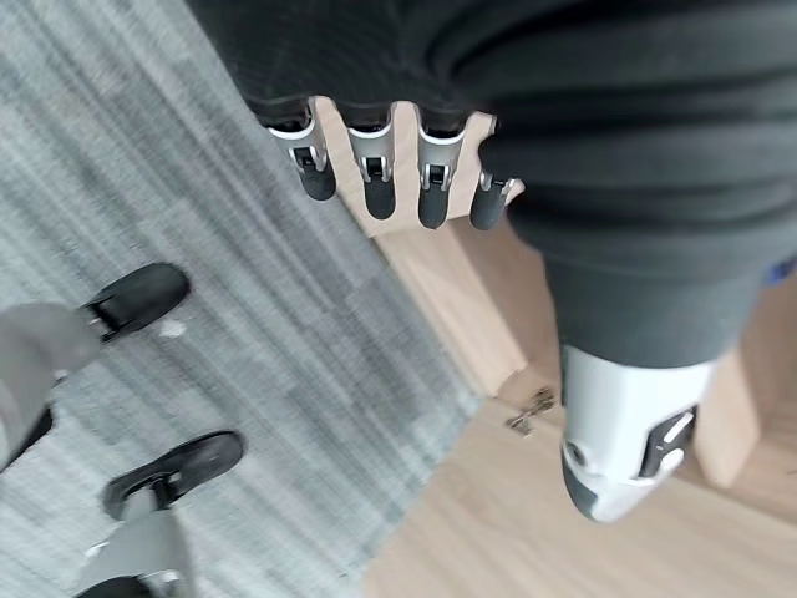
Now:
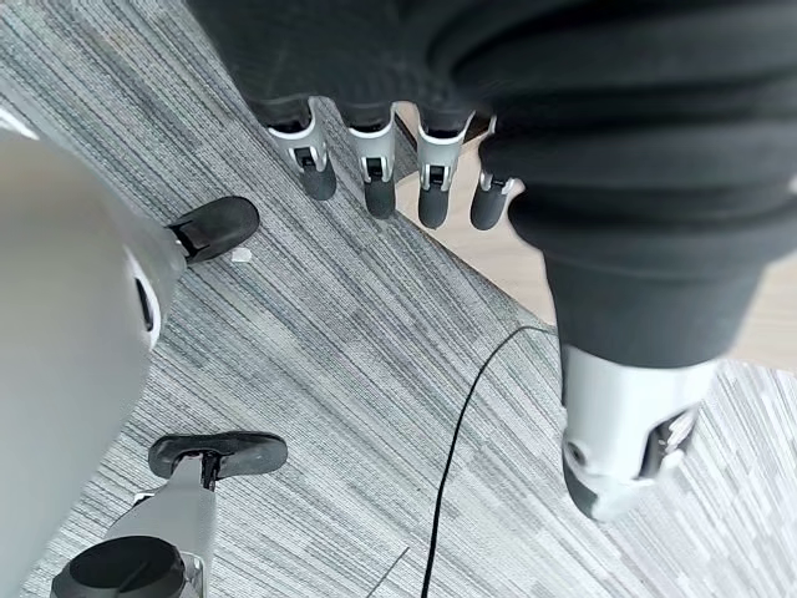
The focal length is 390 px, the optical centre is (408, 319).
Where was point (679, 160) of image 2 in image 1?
on the gripper
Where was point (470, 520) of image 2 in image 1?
out of view
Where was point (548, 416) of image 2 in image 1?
hidden
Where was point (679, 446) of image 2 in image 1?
on the gripper
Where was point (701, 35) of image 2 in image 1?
on the gripper
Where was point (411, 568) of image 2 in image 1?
out of view
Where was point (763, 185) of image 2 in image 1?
on the gripper
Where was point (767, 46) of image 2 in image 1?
on the gripper
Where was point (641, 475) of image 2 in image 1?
on the gripper
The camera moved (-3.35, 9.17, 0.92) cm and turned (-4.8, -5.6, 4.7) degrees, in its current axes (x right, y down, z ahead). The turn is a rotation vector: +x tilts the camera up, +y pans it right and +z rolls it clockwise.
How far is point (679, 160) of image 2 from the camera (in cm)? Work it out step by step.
In image 1: it moves with the camera, so can't triangulate
Estimated depth ≈ 5.3 cm
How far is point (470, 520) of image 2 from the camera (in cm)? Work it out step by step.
In image 1: out of view, so can't triangulate
Estimated depth ≈ 85.3 cm
